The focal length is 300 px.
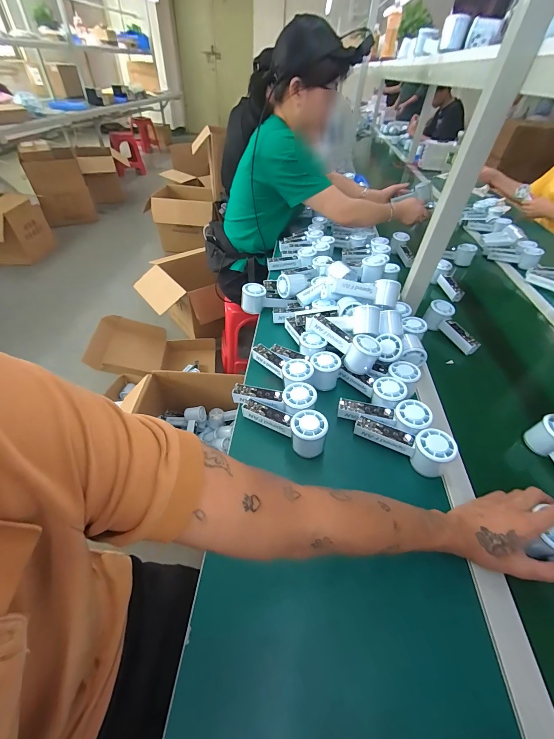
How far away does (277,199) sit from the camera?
100.5 centimetres

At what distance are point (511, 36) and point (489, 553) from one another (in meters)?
0.717

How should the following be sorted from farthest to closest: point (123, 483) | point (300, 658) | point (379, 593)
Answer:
point (379, 593) > point (300, 658) > point (123, 483)

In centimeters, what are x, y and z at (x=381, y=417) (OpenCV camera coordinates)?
(18.0, 8.3, 51.8)

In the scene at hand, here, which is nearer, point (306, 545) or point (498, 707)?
point (306, 545)

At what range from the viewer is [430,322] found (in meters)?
0.765

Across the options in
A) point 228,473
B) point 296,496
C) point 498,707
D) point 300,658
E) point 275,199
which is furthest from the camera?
point 275,199

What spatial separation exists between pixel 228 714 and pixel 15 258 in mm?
2853

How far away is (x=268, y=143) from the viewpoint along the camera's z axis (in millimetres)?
918

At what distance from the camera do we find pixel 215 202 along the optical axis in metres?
2.263

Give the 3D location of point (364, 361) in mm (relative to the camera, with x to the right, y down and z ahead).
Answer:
(167, -15, 578)

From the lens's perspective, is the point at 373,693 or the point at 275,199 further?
the point at 275,199

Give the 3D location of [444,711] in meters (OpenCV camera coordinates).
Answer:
(0.169, 0.345, 0.304)

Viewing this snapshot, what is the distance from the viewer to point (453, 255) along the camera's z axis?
3.404 feet

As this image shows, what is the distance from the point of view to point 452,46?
0.734 metres

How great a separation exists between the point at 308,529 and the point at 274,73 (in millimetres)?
1177

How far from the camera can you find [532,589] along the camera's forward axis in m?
0.418

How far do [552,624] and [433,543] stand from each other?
0.840 feet

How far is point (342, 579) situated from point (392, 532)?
0.166 metres

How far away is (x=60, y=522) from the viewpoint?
170 mm

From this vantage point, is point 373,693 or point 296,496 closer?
point 296,496

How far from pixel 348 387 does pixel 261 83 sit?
0.997 metres

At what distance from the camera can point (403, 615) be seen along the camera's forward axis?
372 millimetres
